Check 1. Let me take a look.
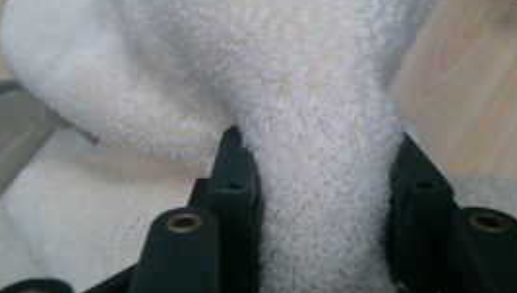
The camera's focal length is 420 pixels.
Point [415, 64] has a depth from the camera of 14.8 inches.
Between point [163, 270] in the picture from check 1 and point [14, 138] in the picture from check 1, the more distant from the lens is point [14, 138] in the picture from check 1.
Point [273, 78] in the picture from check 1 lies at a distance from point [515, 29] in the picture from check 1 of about 15.0 inches.
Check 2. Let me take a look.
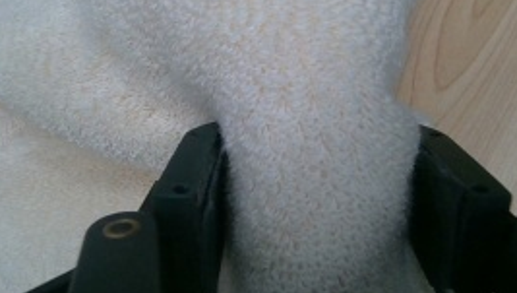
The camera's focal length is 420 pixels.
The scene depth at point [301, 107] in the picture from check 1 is 3.2 inches.
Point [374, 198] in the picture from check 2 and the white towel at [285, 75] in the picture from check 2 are 1.3 inches apart.
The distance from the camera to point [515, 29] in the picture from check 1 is 14.6 inches.
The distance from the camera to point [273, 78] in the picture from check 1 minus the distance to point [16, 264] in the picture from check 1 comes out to -11.0 inches.
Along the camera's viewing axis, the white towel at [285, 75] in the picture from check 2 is 3.7 inches out.
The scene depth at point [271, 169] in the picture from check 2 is 3.5 inches.
